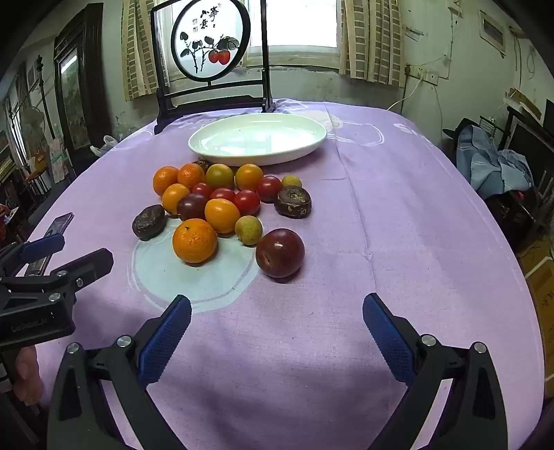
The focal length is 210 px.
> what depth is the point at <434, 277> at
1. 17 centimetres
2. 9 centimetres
1
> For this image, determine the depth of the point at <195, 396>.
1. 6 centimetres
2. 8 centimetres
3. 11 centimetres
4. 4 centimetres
3
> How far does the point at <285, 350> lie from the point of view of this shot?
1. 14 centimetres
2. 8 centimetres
1
